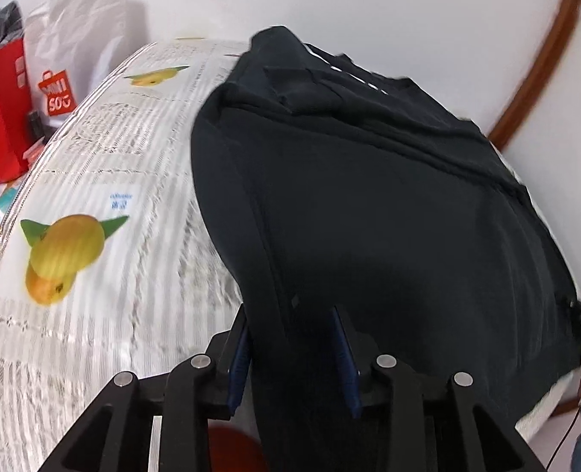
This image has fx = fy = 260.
Question: what depth is the black sweatshirt at pixel (x=382, y=204) at
Say it as you would aloud.
Answer: One hundred ninety-five millimetres.

Question: How much more distant from the viewpoint is pixel (x=180, y=223) than pixel (x=271, y=454)? Say it as you would aloud.
Answer: Sixty-four millimetres.

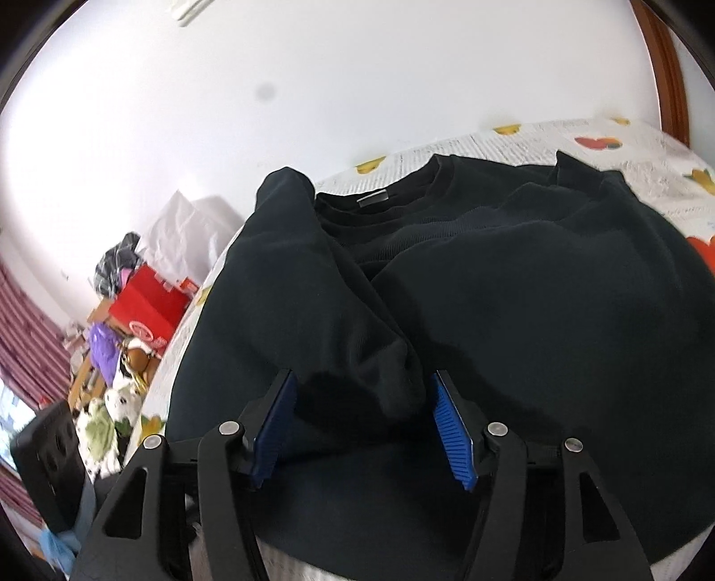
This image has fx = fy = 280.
Question: what depth is the black sweatshirt at pixel (x=514, y=286) at
Say it as you would aloud.
Answer: One hundred twenty-eight millimetres.

Question: How much more distant from the viewpoint is pixel (x=212, y=349) than pixel (x=301, y=525)? Say it as you would aloud.
Answer: Fifty-one millimetres.

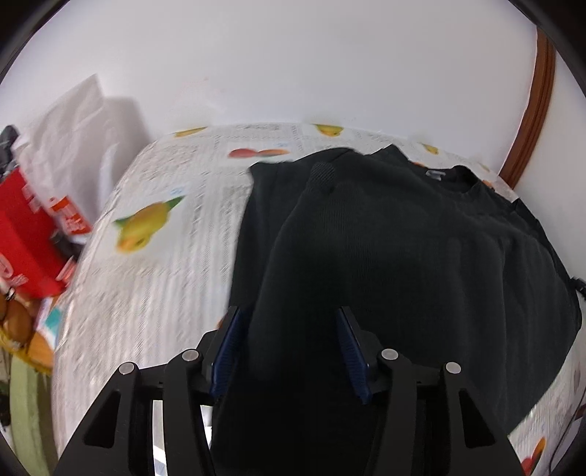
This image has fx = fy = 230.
Question: what depth is pixel (x=149, y=201) at
Say it as you would aloud.
Answer: Two hundred eleven millimetres.

